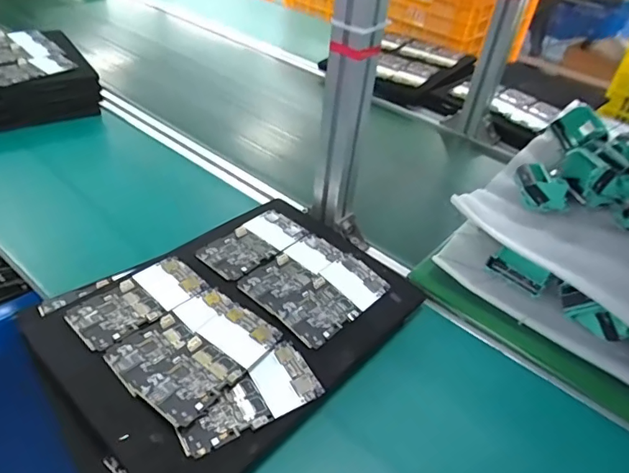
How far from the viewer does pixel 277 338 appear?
488 mm

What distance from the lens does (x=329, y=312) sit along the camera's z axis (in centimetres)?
52.4

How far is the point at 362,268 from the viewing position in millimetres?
580

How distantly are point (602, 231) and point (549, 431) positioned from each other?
252 millimetres

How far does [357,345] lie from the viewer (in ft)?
1.660

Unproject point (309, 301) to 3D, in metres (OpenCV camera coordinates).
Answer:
(-0.005, 0.070, 0.529)

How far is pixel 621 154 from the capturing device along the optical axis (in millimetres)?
656

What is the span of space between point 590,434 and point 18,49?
1.052m

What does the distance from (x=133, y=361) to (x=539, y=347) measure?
1.428ft

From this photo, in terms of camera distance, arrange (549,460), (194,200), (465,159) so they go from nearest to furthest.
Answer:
(549,460)
(194,200)
(465,159)

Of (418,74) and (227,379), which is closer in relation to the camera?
(227,379)

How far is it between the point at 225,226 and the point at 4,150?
444 mm

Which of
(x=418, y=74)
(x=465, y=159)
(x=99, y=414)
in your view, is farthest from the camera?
(x=418, y=74)

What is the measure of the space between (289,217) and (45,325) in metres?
0.310

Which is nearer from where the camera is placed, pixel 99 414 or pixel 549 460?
pixel 99 414

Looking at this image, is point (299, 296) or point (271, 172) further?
point (271, 172)

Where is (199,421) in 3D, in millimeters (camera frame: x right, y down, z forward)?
(-99, 159, 421)

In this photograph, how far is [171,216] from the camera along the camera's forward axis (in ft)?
2.422

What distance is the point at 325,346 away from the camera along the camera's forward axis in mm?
495

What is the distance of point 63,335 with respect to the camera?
471mm

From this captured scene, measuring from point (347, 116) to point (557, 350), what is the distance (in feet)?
1.159

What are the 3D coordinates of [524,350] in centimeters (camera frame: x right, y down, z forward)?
(23.9, 12.9, 55.8)

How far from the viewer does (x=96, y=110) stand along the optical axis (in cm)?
88.5
